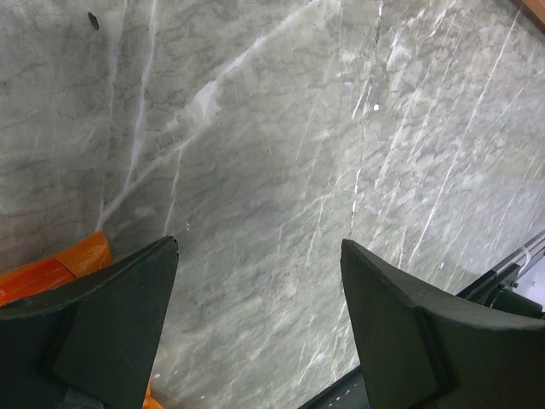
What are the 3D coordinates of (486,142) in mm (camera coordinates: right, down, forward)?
(222, -66, 340)

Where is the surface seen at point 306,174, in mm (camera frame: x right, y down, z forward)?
(21, -19, 200)

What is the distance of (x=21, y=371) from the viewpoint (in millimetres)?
60

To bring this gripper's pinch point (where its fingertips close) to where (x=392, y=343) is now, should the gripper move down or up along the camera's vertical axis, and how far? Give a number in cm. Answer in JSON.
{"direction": "down", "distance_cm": 1.8}

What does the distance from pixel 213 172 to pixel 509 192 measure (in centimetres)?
44.1

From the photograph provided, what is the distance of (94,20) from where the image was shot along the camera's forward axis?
0.372 feet

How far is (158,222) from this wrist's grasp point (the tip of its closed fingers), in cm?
4.7

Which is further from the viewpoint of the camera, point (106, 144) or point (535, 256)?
point (535, 256)

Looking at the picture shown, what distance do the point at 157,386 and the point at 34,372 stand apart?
0.472 feet

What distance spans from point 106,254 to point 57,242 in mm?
23

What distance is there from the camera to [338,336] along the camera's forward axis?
0.291 metres

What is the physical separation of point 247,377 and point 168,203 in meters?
0.149

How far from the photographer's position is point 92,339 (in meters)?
0.080

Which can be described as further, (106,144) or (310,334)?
(310,334)

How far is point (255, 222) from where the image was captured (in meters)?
0.188

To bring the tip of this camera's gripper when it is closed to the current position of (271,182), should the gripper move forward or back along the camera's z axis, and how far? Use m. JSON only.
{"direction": "forward", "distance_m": 0.036}

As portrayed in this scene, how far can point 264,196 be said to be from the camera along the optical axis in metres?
0.186

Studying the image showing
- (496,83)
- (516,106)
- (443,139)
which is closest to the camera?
(443,139)

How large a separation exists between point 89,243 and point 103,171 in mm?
29

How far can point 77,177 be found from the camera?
0.416ft

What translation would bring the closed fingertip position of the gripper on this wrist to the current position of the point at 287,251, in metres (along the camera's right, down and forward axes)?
(0.016, 0.011, 0.064)

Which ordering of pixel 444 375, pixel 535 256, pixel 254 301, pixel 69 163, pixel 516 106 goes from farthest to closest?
pixel 535 256 → pixel 516 106 → pixel 254 301 → pixel 69 163 → pixel 444 375

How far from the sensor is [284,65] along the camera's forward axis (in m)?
0.165

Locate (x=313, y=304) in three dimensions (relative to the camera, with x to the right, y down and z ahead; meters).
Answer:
(0.032, 0.074, 0.251)

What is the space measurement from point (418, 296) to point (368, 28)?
0.165 m

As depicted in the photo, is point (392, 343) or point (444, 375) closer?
point (444, 375)

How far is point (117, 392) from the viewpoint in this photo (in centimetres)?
9.4
